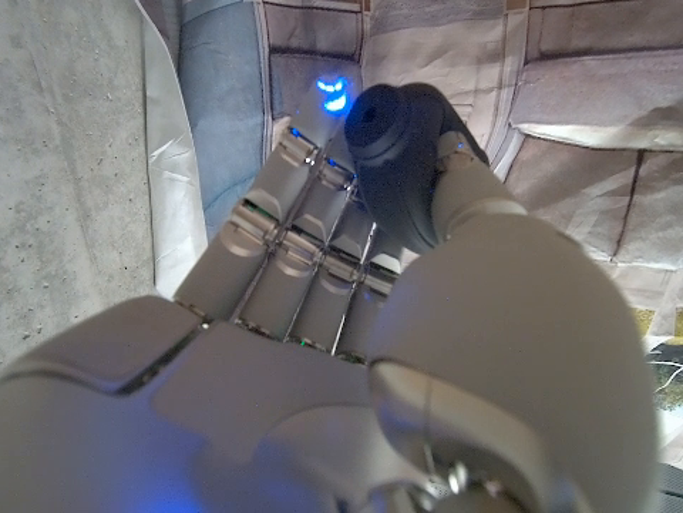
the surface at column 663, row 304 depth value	0.488 metres
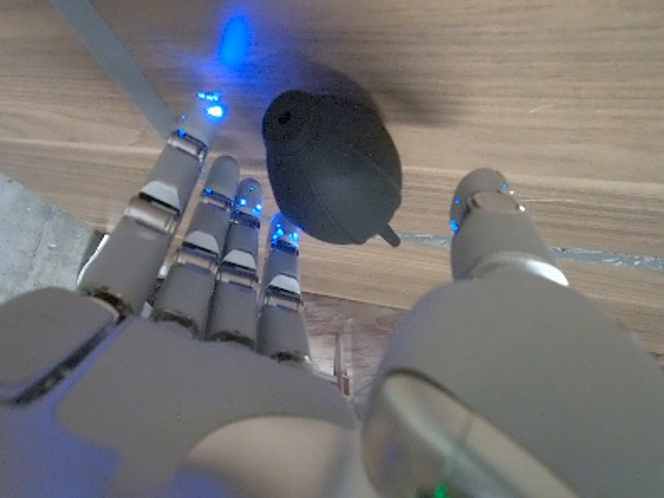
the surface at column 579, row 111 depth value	0.153 metres
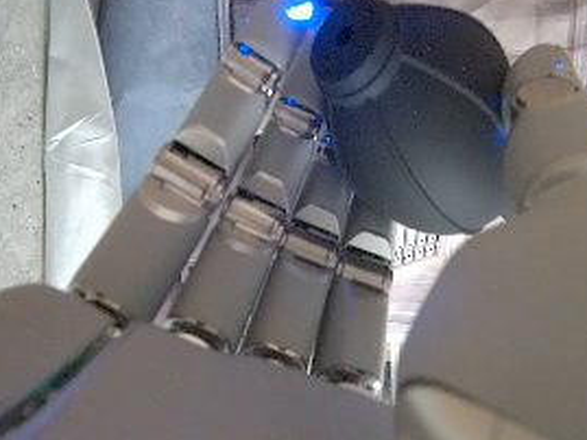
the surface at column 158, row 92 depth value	0.528 metres
